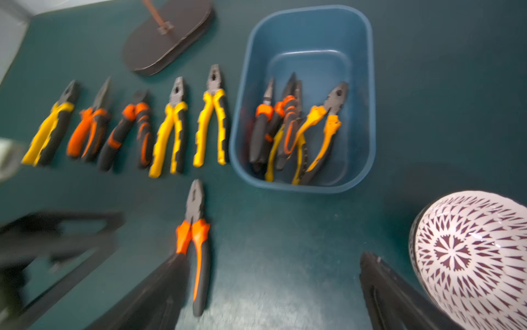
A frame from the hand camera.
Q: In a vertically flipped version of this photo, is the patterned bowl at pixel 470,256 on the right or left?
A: right
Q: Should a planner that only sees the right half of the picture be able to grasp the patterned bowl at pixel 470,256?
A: yes
